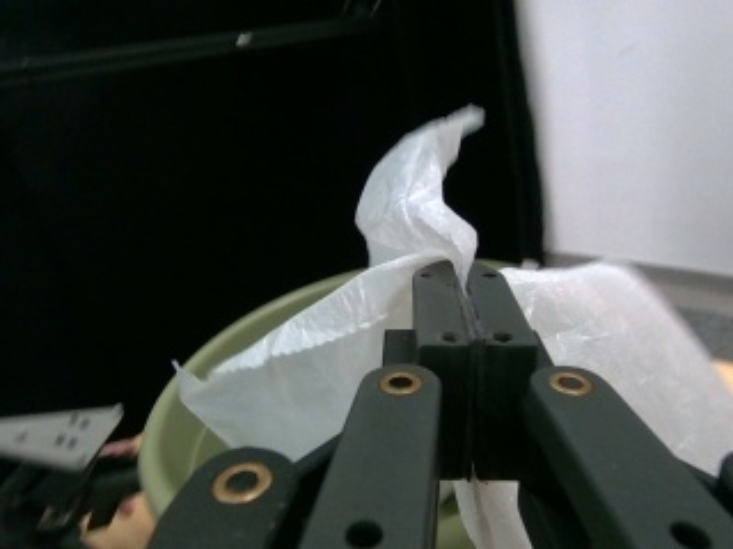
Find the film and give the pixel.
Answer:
[408, 229]

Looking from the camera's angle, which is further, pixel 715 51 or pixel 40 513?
pixel 715 51

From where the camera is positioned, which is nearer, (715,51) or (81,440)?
(81,440)

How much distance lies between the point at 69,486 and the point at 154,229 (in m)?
0.941

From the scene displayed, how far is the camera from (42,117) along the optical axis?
41.28 inches

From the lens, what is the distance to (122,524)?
463 millimetres

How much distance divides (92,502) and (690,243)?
1.807 meters

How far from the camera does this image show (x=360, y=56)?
143.1cm

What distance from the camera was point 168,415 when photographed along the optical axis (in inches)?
9.48

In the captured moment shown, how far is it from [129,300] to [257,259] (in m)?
0.321

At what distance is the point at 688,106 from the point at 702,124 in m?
0.070

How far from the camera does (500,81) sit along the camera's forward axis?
4.425ft

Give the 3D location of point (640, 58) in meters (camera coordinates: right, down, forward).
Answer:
(0.852, -0.675, 1.471)

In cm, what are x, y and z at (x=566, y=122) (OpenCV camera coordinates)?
(71.7, -54.5, 171.9)

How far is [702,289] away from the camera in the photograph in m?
1.608

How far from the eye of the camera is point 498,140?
142.4 centimetres

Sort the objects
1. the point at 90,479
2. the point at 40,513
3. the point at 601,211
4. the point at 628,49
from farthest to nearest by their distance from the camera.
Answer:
the point at 601,211 → the point at 628,49 → the point at 90,479 → the point at 40,513

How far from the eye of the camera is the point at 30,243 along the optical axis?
108.0 cm
